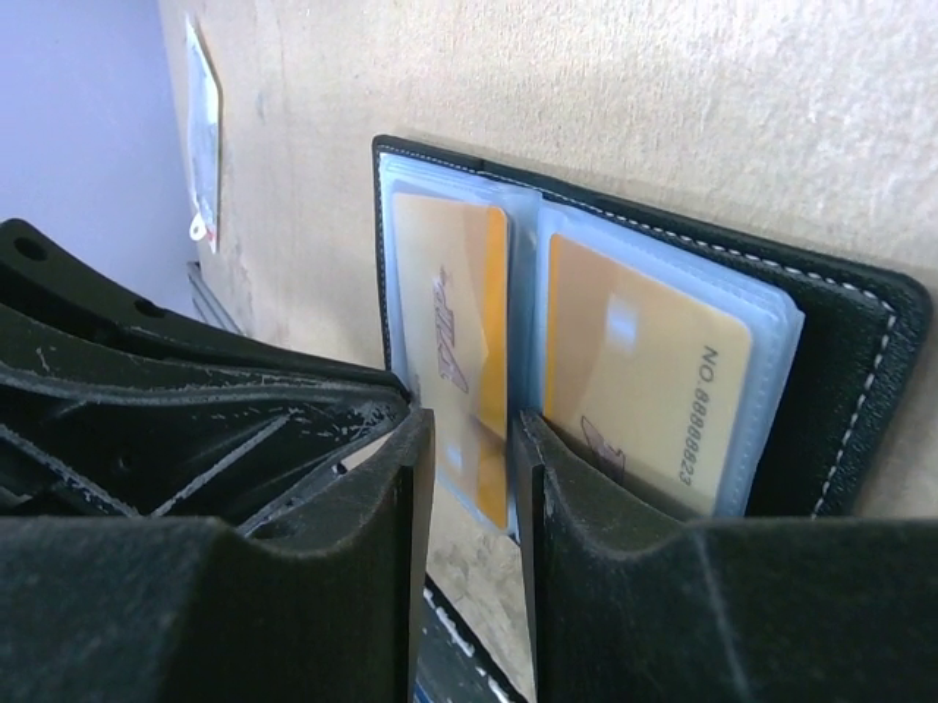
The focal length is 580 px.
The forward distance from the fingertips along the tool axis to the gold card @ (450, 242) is three centimetres.
